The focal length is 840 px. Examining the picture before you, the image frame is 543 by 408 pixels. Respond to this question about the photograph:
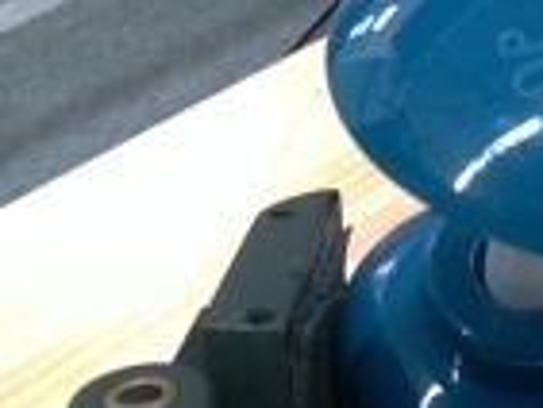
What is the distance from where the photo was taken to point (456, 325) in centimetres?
7.6

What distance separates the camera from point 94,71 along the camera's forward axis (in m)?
1.49

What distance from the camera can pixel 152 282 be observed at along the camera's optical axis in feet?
1.15

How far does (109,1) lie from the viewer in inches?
63.35

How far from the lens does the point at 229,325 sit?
80mm

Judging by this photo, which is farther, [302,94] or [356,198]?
[302,94]

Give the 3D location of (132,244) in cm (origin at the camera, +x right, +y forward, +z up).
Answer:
(-5.5, 36.6, -1.8)

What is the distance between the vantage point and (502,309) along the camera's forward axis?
0.07 m

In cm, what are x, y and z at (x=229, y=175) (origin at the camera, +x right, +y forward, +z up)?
(-1.7, 38.3, 1.2)

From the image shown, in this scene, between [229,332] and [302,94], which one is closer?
[229,332]

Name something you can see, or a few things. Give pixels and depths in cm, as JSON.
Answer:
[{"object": "pump bottle", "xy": [506, 390], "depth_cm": 7.7}]

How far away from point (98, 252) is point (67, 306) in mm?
27

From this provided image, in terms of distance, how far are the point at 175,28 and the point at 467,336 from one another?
58.91 inches

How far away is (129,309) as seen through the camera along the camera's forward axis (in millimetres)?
343

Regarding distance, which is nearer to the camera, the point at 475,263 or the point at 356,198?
the point at 475,263

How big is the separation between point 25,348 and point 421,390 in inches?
11.10

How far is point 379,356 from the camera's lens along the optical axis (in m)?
0.09
